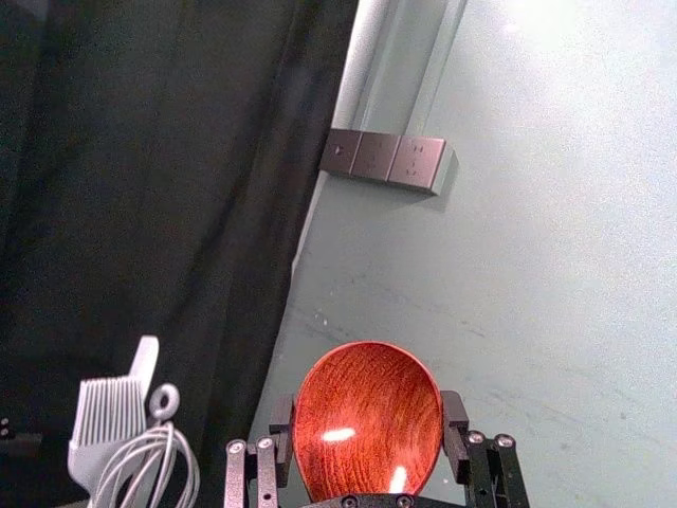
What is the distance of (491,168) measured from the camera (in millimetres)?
665

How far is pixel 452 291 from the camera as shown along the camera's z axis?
0.68m

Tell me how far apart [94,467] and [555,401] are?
22.13 inches

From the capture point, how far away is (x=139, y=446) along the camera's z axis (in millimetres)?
204

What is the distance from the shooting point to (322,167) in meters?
0.84

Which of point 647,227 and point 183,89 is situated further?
point 183,89

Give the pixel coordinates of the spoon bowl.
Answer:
[367, 421]

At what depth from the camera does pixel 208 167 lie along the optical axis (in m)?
0.77

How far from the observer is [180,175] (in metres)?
0.75

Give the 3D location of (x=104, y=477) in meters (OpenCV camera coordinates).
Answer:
(-0.116, 0.110, 0.204)

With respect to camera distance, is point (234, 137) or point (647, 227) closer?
point (647, 227)

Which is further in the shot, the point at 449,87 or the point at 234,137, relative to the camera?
the point at 234,137

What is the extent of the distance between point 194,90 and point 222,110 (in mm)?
58

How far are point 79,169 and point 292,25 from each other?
0.46 meters

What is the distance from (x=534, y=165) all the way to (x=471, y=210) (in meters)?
0.11

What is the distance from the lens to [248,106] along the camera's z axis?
781 mm

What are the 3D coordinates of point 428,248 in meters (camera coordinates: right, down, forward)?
(0.156, -0.012, 0.713)

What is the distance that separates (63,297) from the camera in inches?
27.37
